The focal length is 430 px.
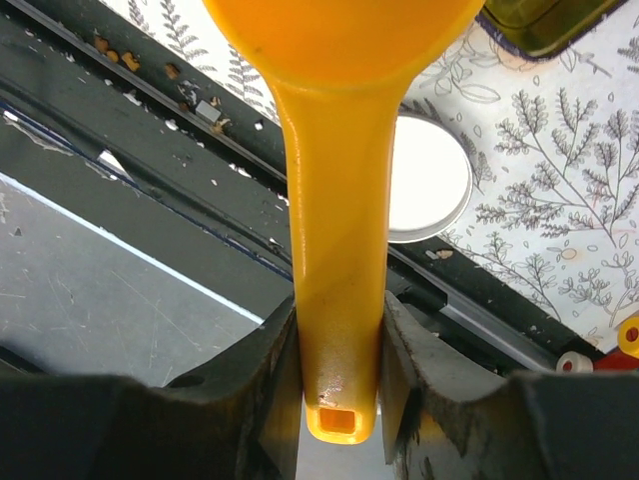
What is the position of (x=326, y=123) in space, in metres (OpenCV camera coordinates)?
(0.002, -0.022, 0.082)

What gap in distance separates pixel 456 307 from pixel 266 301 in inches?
5.92

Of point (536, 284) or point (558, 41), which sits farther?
point (536, 284)

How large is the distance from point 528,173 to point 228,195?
18.8 cm

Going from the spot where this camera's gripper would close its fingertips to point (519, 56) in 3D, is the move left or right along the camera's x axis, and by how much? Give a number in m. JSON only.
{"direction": "right", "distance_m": 0.088}

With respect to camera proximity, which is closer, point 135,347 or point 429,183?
point 429,183

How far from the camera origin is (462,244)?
0.918ft

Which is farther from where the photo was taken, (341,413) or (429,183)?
(429,183)

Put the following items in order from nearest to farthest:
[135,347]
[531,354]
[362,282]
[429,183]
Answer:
1. [362,282]
2. [429,183]
3. [531,354]
4. [135,347]

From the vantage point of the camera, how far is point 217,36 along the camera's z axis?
228 millimetres

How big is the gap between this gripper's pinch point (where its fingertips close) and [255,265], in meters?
0.187

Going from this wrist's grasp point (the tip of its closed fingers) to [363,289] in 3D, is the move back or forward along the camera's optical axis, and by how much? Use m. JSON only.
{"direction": "back", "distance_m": 0.048}

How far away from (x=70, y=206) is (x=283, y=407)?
30.5 cm

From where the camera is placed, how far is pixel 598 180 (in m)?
0.232

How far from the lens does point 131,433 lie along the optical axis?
35 millimetres

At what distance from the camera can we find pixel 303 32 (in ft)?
0.246

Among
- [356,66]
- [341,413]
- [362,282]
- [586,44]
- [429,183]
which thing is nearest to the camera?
[356,66]

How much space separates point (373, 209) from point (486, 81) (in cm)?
16.0

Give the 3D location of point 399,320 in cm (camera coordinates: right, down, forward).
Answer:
(2.0, 2.0, 10.8)

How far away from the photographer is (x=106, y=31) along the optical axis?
0.835 feet

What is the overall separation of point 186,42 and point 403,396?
0.740 ft

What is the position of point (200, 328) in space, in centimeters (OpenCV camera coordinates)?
(-10.7, 8.0, 39.6)

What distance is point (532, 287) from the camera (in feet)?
0.953

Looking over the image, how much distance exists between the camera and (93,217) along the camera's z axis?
1.086 feet

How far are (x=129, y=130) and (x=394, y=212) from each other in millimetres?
175

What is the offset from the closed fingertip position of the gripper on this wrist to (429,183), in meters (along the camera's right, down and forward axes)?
(0.058, -0.053, 0.104)

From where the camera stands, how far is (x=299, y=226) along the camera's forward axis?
9.5cm
